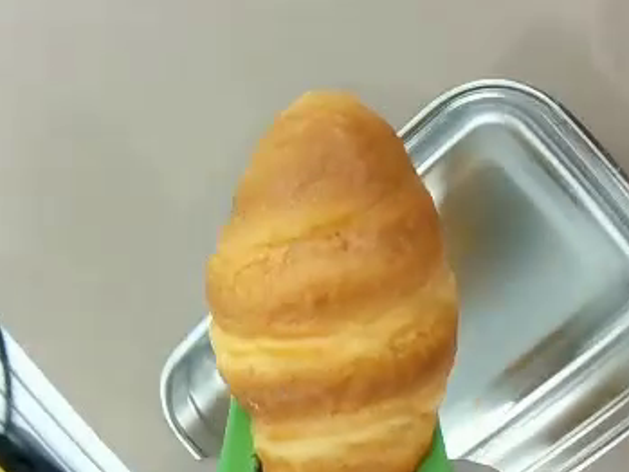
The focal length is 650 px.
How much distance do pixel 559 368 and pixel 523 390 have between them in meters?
0.018

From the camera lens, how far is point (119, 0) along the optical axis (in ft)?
0.888

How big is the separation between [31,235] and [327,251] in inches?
9.91

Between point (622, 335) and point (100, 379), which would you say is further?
point (100, 379)

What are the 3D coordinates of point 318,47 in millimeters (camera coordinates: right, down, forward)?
(1, -75, 253)

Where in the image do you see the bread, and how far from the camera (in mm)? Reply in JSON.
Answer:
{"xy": [332, 317], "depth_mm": 106}

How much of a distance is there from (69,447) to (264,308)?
486 millimetres

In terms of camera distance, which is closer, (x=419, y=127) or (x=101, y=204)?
(x=419, y=127)

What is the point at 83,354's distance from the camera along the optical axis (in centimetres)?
31.8

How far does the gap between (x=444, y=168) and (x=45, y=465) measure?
45.9cm

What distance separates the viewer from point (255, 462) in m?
0.117

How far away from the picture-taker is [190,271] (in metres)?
0.291

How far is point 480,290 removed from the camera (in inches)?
9.98

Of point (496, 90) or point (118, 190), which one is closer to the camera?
point (496, 90)

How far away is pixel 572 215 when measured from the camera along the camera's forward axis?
0.237m

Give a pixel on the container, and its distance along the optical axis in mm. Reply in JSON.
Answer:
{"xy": [557, 290], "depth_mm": 245}

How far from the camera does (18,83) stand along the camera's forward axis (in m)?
0.293

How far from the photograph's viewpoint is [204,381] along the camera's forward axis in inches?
10.21

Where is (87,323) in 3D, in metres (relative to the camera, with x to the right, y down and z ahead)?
(-0.114, 0.043, 0.313)
